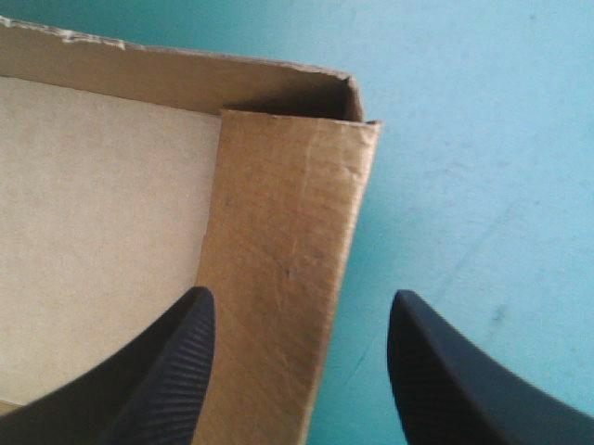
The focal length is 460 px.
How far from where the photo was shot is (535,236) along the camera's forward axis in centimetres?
22.4

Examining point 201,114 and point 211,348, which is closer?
point 211,348

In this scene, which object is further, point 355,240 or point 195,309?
point 355,240

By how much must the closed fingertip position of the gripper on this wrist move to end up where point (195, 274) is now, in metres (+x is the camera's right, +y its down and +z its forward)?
(-0.053, 0.006, 0.115)

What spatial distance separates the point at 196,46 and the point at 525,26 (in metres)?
0.156

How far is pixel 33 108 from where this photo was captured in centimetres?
23.3

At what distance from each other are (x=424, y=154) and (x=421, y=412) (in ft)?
0.490

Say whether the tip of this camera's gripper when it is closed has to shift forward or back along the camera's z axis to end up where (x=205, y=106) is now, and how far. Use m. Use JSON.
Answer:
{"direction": "forward", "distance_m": 0.086}

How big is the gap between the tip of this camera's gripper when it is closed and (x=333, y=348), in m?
0.124

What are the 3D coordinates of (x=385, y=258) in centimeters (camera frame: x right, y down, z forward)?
(4.5, 2.9, 23.0)

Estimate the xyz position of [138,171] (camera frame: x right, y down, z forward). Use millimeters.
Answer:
(-80, -15, 234)

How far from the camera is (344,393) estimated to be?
239mm

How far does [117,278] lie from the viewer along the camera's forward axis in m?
0.240

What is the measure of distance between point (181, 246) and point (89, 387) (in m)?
0.165

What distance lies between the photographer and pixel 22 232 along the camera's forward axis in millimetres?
241

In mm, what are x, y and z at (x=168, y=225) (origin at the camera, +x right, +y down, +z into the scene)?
(-65, 13, 235)

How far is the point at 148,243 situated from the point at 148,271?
0.58 inches

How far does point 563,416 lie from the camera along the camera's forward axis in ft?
0.221

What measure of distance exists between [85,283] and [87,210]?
0.038 metres

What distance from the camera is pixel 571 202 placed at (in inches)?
8.71

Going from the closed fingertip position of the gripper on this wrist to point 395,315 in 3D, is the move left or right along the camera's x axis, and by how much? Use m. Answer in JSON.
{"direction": "right", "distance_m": 0.023}

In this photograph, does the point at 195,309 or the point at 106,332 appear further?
the point at 106,332

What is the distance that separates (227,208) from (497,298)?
0.459 ft

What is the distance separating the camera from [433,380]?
0.287 ft

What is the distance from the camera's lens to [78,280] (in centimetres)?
24.2
